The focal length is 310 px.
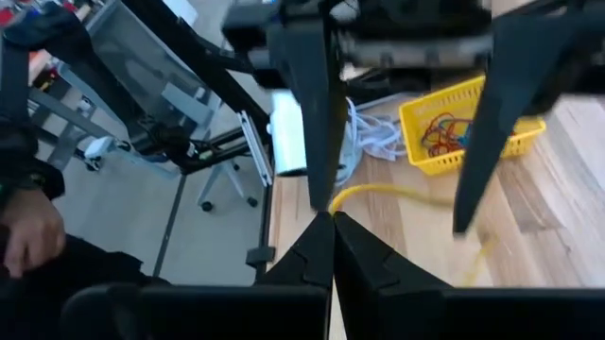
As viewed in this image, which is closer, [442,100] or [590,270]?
[590,270]

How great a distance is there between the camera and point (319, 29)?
0.420 ft

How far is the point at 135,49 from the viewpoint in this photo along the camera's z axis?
4.559ft

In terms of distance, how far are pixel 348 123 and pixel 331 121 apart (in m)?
0.368

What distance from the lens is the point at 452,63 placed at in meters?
0.139

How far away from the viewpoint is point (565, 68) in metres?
0.111

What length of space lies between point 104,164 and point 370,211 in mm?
3737

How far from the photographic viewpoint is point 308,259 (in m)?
0.070

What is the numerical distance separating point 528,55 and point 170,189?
256.0 centimetres

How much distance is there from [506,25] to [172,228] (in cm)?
229.4

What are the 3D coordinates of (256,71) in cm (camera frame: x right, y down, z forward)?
(-2.8, -5.9, 18.1)

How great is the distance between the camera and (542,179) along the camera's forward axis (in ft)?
1.211

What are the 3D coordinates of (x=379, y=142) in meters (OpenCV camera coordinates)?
(0.111, -0.041, 0.445)

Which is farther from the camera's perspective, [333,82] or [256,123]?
[256,123]

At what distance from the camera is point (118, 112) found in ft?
2.103

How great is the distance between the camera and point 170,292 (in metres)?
0.035

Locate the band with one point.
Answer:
(397, 193)

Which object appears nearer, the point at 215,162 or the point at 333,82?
the point at 333,82
